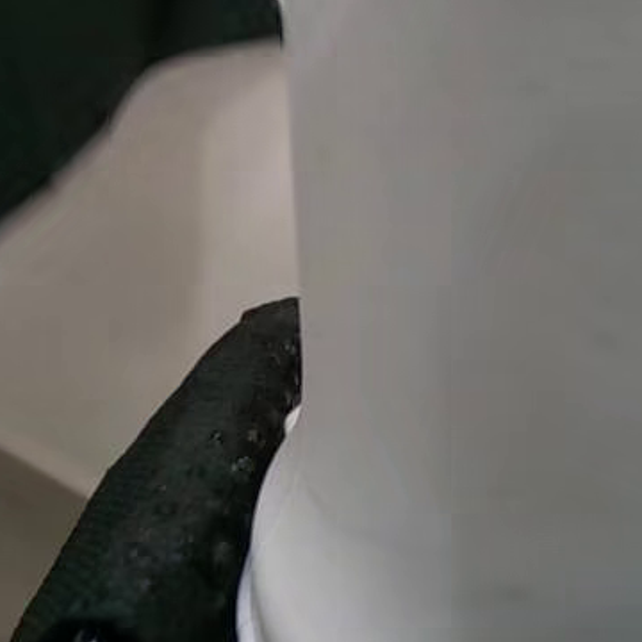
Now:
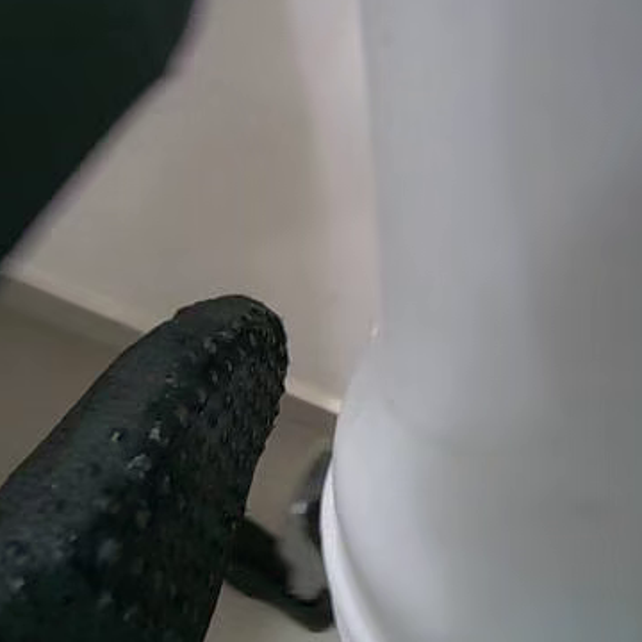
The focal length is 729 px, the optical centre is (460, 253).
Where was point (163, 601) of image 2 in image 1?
on the gripper
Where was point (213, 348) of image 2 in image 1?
on the gripper
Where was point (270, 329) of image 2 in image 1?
on the gripper
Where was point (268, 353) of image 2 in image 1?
on the gripper
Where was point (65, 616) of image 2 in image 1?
on the gripper
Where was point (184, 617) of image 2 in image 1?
on the gripper
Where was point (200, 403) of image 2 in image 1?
on the gripper
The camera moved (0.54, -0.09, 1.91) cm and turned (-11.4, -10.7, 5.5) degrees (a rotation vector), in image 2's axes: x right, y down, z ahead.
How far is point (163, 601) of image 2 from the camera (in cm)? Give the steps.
Match in image 1: it moves with the camera, so can't triangulate
Depth by eye ≈ 6.4 cm
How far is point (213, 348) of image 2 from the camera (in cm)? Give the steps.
Match in image 1: it moves with the camera, so can't triangulate
Depth by eye ≈ 7.9 cm
